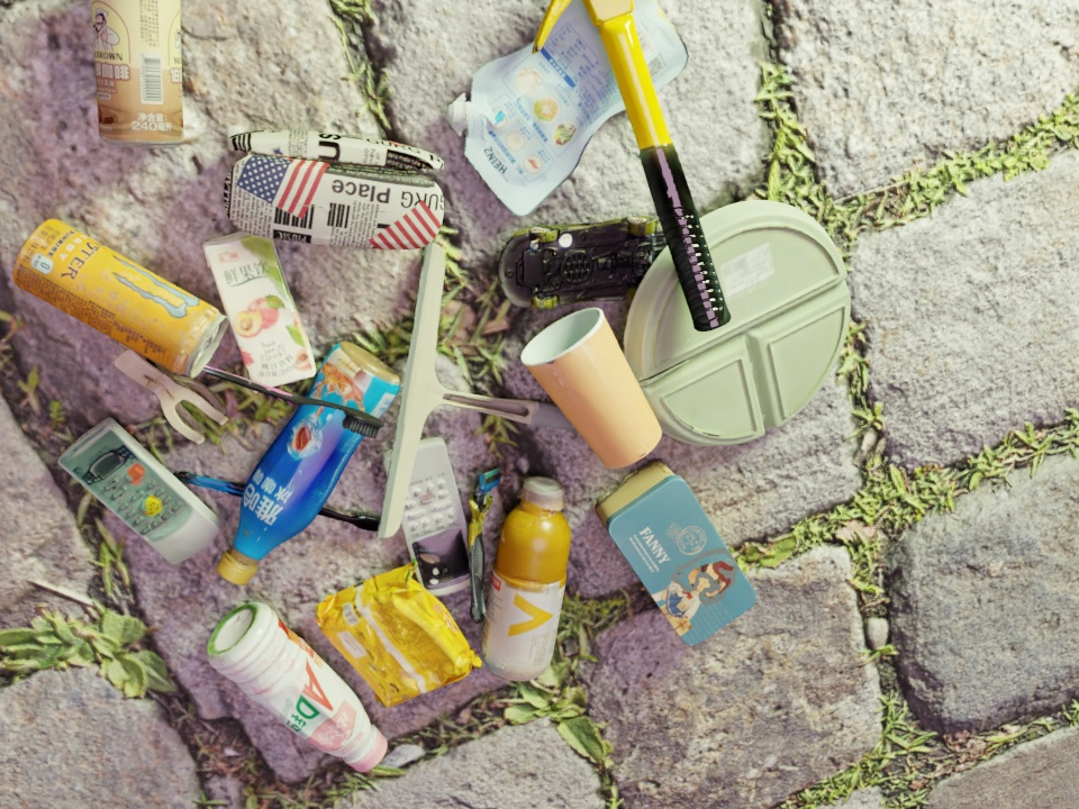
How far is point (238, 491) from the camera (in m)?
0.887
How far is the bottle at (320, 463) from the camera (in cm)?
85.2
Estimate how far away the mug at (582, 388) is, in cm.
86.9
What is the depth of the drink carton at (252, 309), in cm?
81.6
